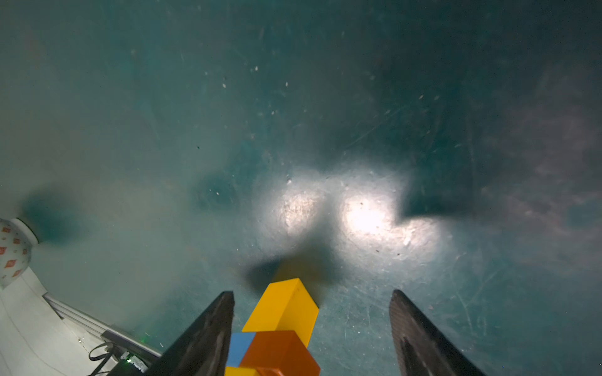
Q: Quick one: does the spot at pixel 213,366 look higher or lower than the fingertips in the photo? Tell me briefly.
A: The spot at pixel 213,366 is lower in the photo.
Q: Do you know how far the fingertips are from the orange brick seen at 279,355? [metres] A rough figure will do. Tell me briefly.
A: Approximately 0.04 meters.
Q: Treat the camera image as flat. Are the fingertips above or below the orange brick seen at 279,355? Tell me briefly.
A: The fingertips appear above the orange brick seen at 279,355 in the camera image.
